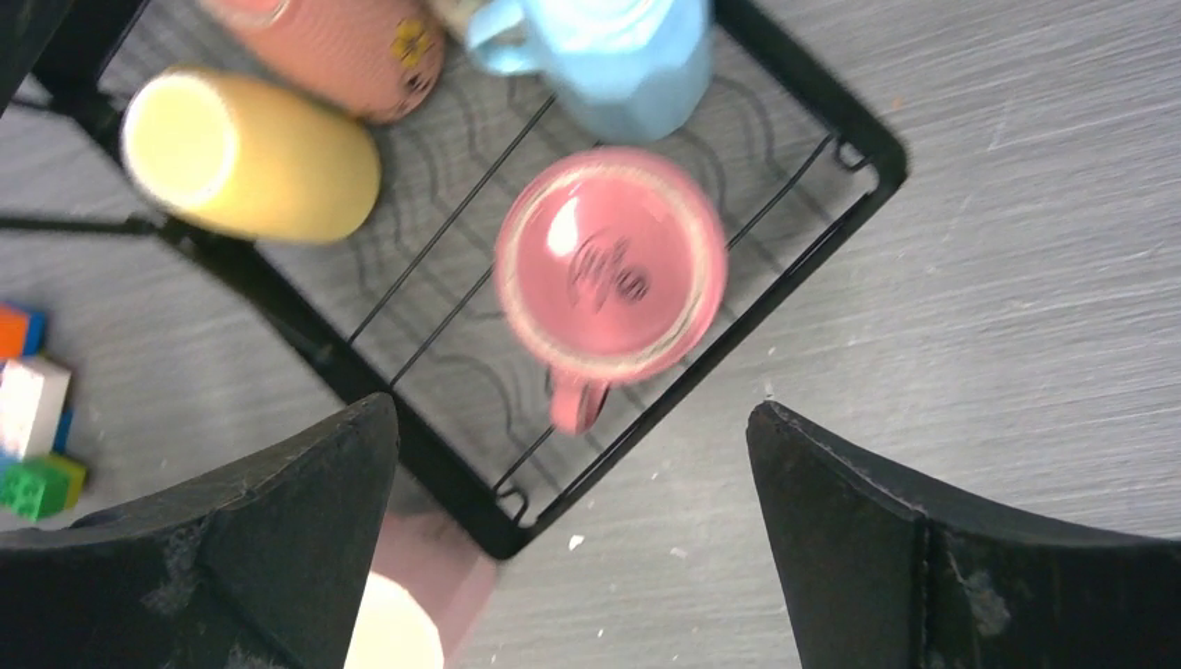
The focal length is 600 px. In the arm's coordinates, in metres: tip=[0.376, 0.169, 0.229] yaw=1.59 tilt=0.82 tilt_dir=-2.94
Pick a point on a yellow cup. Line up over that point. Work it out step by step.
Yellow cup: pixel (252, 160)
Spot straight below the gripper: (614, 377)
Gap right in the picture ≈ -0.163 m
Gap up in the picture ≈ 0.090 m
Picture right, in the arm's axes = (cos(yaw), sin(yaw)) = (cos(1.59), sin(1.59)) = (-0.019, 1.000)
Picture up, in the arm's axes = (-sin(yaw), cos(yaw)) = (-1.000, -0.019)
Move = gap right × picture right + gap up × picture up = -0.163 × (-0.019, 1.000) + 0.090 × (-1.000, -0.019) = (-0.087, -0.165) m
New position = tip + move = (0.376, 0.169) + (-0.087, -0.165) = (0.289, 0.004) m
Distance to move = √((-0.087)² + (-0.165)²) = 0.187 m
Lined up before the move (within 0.02 m)? 0.187 ≥ 0.02, so no
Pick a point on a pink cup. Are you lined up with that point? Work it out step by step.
Pink cup: pixel (609, 272)
Spot straight below the gripper: (614, 377)
Gap right in the picture ≈ -0.002 m
Gap up in the picture ≈ 0.038 m
Picture right, in the arm's axes = (cos(yaw), sin(yaw)) = (cos(1.59), sin(1.59)) = (-0.019, 1.000)
Picture up, in the arm's axes = (-sin(yaw), cos(yaw)) = (-1.000, -0.019)
Move = gap right × picture right + gap up × picture up = -0.002 × (-0.019, 1.000) + 0.038 × (-1.000, -0.019) = (-0.038, -0.003) m
New position = tip + move = (0.376, 0.169) + (-0.038, -0.003) = (0.338, 0.166) m
Distance to move = √((-0.038)² + (-0.003)²) = 0.038 m
Lined up (within 0.02 m)? 0.038 ≥ 0.02, so no
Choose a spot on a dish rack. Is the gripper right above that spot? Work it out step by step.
Dish rack: pixel (375, 303)
Spot straight below the gripper: (614, 377)
Gap right in the picture ≈ -0.169 m
Gap up in the picture ≈ 0.027 m
Picture right, in the arm's axes = (cos(yaw), sin(yaw)) = (cos(1.59), sin(1.59)) = (-0.019, 1.000)
Picture up, in the arm's axes = (-sin(yaw), cos(yaw)) = (-1.000, -0.019)
Move = gap right × picture right + gap up × picture up = -0.169 × (-0.019, 1.000) + 0.027 × (-1.000, -0.019) = (-0.024, -0.170) m
New position = tip + move = (0.376, 0.169) + (-0.024, -0.170) = (0.352, -0.001) m
Distance to move = √((-0.024)² + (-0.170)²) = 0.172 m
Lined up (within 0.02 m)? 0.172 ≥ 0.02, so no
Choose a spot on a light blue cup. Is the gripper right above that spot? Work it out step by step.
Light blue cup: pixel (621, 52)
Spot straight below the gripper: (614, 377)
Gap right in the picture ≈ 0.002 m
Gap up in the picture ≈ 0.119 m
Picture right, in the arm's axes = (cos(yaw), sin(yaw)) = (cos(1.59), sin(1.59)) = (-0.019, 1.000)
Picture up, in the arm's axes = (-sin(yaw), cos(yaw)) = (-1.000, -0.019)
Move = gap right × picture right + gap up × picture up = 0.002 × (-0.019, 1.000) + 0.119 × (-1.000, -0.019) = (-0.119, 0.000) m
New position = tip + move = (0.376, 0.169) + (-0.119, 0.000) = (0.257, 0.169) m
Distance to move = √((-0.119)² + 0.000²) = 0.119 m
Lined up (within 0.02 m)? 0.119 ≥ 0.02, so no
